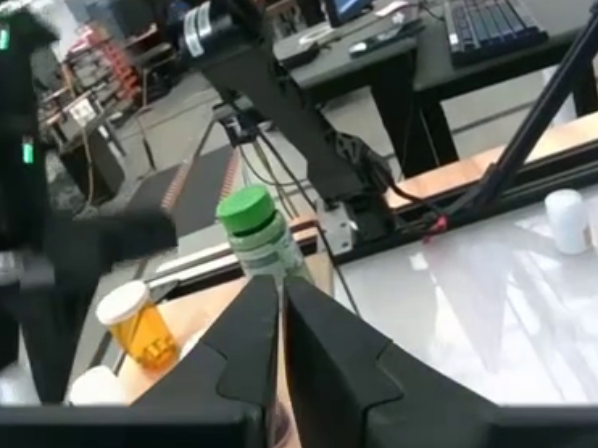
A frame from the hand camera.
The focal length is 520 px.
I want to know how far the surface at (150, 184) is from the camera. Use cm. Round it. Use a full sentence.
Looking through the camera, the surface at (150, 184) is about 411 cm away.
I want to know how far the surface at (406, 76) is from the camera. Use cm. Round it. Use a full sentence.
Looking through the camera, the surface at (406, 76) is about 104 cm away.
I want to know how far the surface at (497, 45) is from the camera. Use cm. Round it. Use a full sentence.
Looking through the camera, the surface at (497, 45) is about 95 cm away.
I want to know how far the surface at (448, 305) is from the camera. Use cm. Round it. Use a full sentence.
Looking through the camera, the surface at (448, 305) is about 58 cm away.
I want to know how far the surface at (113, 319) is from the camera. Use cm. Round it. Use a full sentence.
Looking through the camera, the surface at (113, 319) is about 40 cm away.
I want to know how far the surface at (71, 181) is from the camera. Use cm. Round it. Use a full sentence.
Looking through the camera, the surface at (71, 181) is about 425 cm away.
